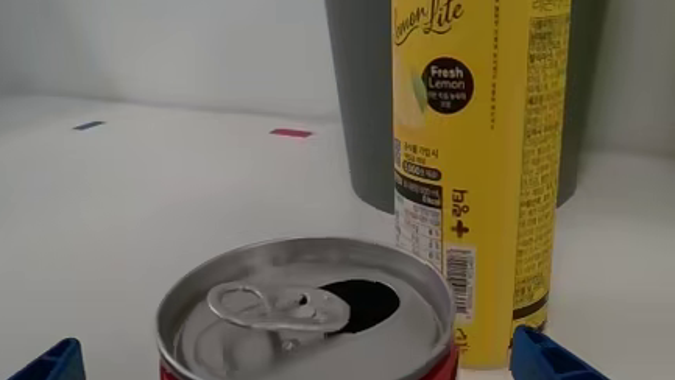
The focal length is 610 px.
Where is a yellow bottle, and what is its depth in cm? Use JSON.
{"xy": [480, 10], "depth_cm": 19.9}
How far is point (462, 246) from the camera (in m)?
0.228
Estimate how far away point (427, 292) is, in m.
0.112
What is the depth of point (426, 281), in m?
0.115
